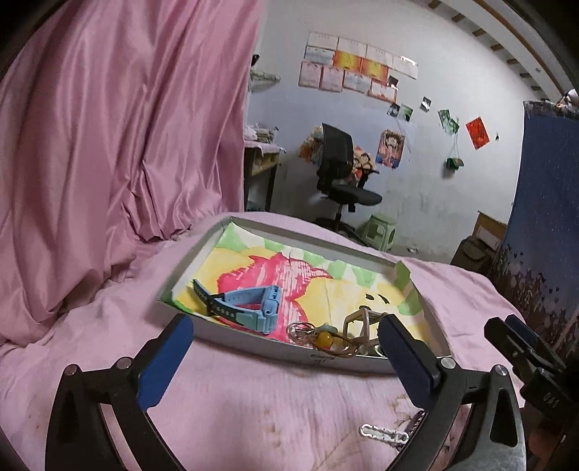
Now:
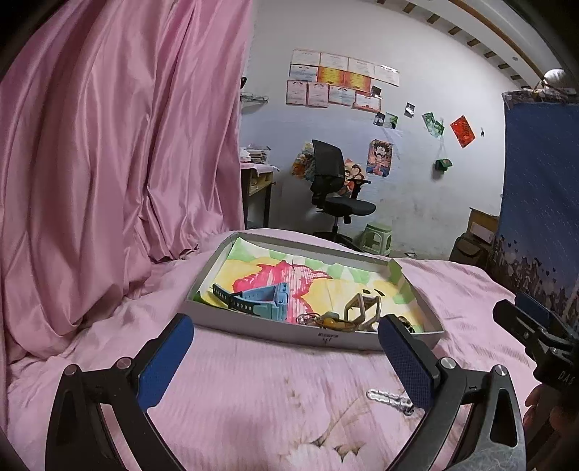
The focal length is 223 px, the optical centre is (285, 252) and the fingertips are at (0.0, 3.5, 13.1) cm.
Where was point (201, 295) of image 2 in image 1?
[174, 295]
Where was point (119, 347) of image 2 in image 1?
[86, 344]
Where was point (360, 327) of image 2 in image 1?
[361, 349]
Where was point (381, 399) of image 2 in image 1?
[375, 435]
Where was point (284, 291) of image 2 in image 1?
[275, 298]
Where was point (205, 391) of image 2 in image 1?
[170, 415]
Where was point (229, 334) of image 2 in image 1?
[205, 344]
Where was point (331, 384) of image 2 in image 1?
[319, 417]
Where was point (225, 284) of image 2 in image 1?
[208, 280]
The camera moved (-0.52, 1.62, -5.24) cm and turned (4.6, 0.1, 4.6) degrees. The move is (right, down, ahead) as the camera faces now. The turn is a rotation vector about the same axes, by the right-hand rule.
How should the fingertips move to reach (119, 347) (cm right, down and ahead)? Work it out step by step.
Match in image 1: (86, 344)
Lens distortion: too large to triangulate
Estimated depth: about 17.1 cm
Right of the camera: about -17.7 cm
Down from the camera: about 10.1 cm
From the fingertips = (right, down, depth) - fingertips = (-17.7, 10.1, 17.1) - (0.0, 3.5, 13.1) = (-17.7, 6.6, 4.0) cm
If I closed now, would that point be between the fingertips? no
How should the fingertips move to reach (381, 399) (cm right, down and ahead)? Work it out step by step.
Match in image 1: (375, 435)
Lens distortion: too large to triangulate
Estimated depth: about 17.3 cm
Right of the camera: about 9.6 cm
Down from the camera: about 14.7 cm
From the fingertips = (right, down, depth) - fingertips = (9.6, 14.7, 17.3) - (0.0, 3.5, 13.1) = (9.6, 11.2, 4.2) cm
If I closed now, would that point be between the fingertips? no
